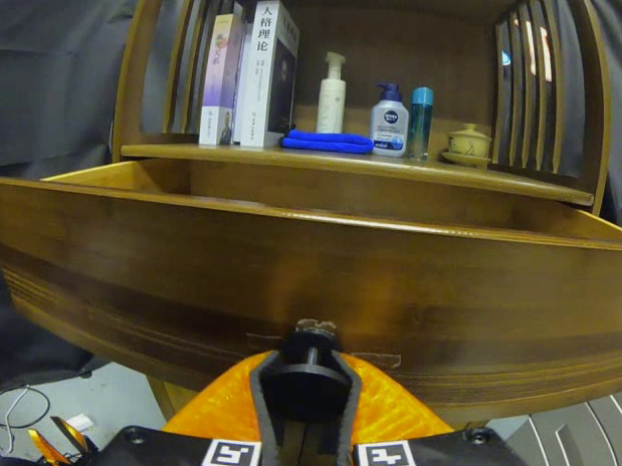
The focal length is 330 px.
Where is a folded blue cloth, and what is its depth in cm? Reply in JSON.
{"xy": [326, 143], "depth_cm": 46.6}
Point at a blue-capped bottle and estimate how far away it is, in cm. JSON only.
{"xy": [390, 121], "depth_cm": 49.3}
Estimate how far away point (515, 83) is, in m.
0.439
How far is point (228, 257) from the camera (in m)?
0.145
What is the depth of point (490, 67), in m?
0.528
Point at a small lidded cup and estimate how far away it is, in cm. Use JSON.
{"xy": [470, 147], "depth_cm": 49.0}
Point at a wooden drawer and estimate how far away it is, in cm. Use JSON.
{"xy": [346, 281], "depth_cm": 14.4}
